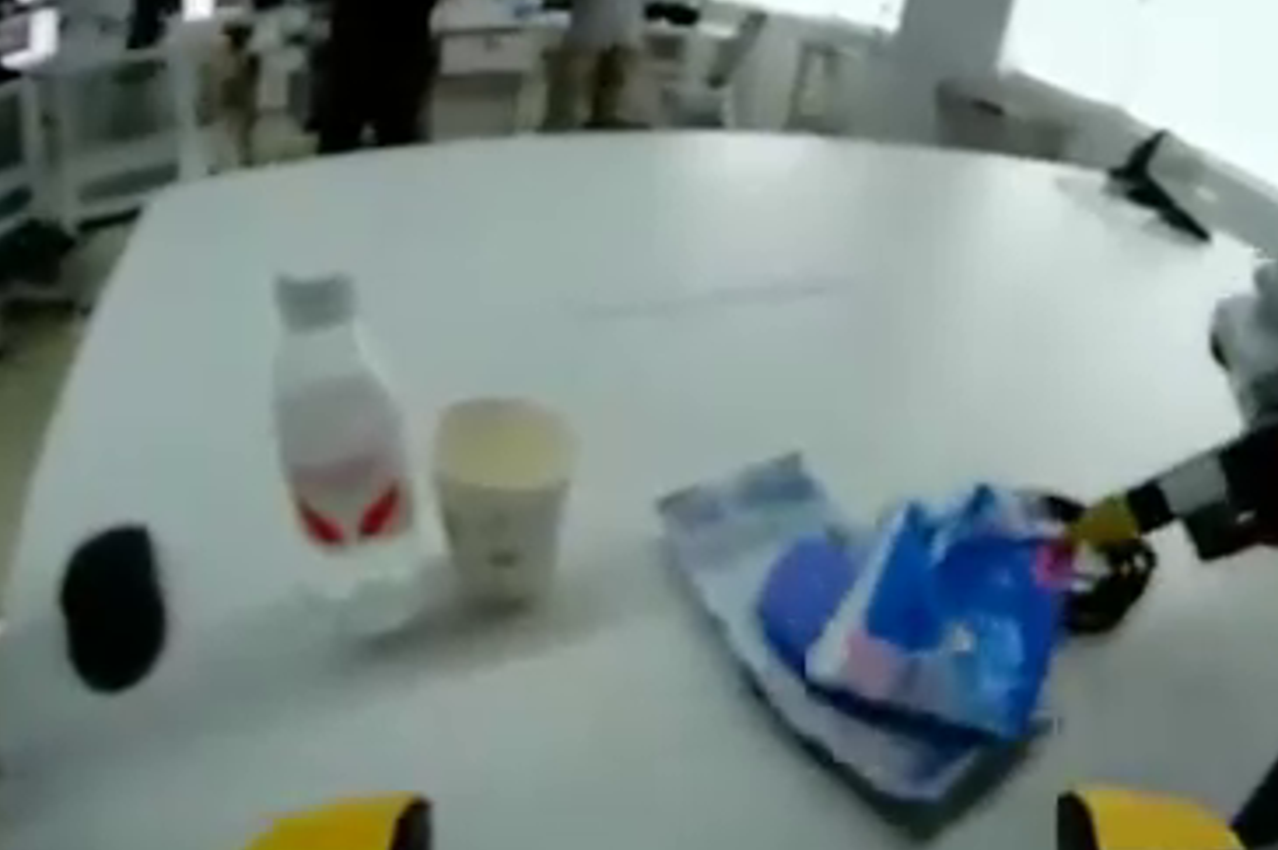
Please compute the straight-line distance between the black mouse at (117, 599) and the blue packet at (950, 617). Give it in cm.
41.6 cm
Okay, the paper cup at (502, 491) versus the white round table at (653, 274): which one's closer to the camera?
The paper cup
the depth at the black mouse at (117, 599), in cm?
26.6 cm
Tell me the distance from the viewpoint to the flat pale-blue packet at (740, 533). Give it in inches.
15.8 in
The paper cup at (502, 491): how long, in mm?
99 mm
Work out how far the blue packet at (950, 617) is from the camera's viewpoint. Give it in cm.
34.4 cm
